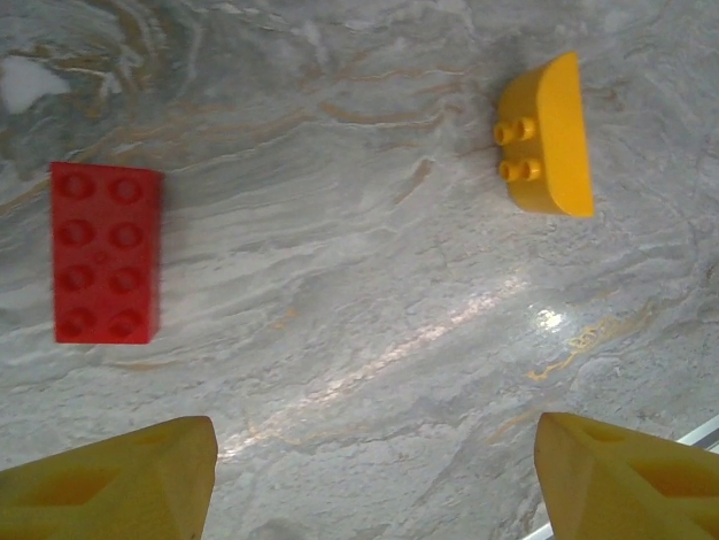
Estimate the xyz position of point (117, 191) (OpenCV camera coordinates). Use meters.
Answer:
(-0.084, -0.027, 0.156)

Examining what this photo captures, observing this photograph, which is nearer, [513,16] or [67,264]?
[67,264]

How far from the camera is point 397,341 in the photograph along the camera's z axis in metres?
0.21

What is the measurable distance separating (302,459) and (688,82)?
25.6 centimetres

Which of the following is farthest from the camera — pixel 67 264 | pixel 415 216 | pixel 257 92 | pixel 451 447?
pixel 451 447

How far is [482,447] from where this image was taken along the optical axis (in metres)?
0.22

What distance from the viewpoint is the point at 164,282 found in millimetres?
182

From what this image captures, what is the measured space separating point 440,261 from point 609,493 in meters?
0.14

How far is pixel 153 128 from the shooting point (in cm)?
17.2

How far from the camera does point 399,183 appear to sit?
0.636 ft

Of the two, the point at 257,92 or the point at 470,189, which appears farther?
the point at 470,189

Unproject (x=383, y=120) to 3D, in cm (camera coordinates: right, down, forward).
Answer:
(1.0, -6.3, 18.8)

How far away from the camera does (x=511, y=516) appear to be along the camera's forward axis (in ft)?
0.77

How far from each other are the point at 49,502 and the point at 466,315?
0.17 meters

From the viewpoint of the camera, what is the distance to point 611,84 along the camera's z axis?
0.673 ft

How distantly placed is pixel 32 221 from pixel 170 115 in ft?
0.21

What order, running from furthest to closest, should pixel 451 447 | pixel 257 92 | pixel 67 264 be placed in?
pixel 451 447 → pixel 257 92 → pixel 67 264

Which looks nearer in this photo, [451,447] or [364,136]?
[364,136]

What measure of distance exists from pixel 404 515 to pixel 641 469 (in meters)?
0.18

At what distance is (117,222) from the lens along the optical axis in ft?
0.52

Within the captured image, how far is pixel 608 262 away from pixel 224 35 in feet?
0.66

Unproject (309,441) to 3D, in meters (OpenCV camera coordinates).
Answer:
(-0.023, 0.078, 0.205)

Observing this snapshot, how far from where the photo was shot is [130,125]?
171mm
